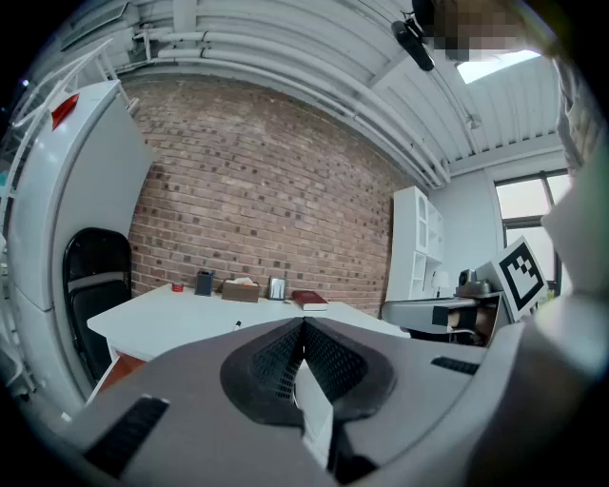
How far is the surface at (187, 218) from me, looking through this camera? Reply in plain English.
=> 72.4 cm from the camera.
Given 73 cm, is the surface at (377, 275) nearer the camera than that?
=> No.
In this picture, how far from the camera is the surface at (307, 278)? Reply in plain English.
=> Depth: 102.7 cm.
Estimate how far from the lens the surface at (405, 149) is. Reply in plain English.
=> 136.7 cm, roughly.
what depth is the surface at (325, 348) at
Reply in plain English.
=> Somewhere near 7.6 cm.
Estimate the camera's range to the surface at (192, 259). Reply in plain English.
=> About 73.2 cm from the camera.
Less than 92 cm from the camera: is that where the surface at (373, 128) is?
=> No.
